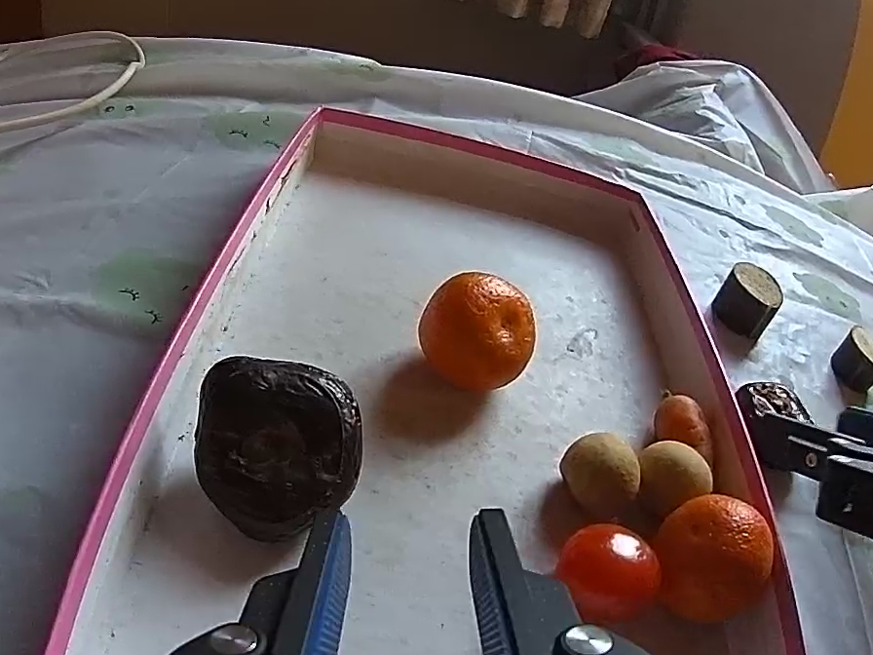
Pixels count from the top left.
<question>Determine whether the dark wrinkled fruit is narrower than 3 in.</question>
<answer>yes</answer>
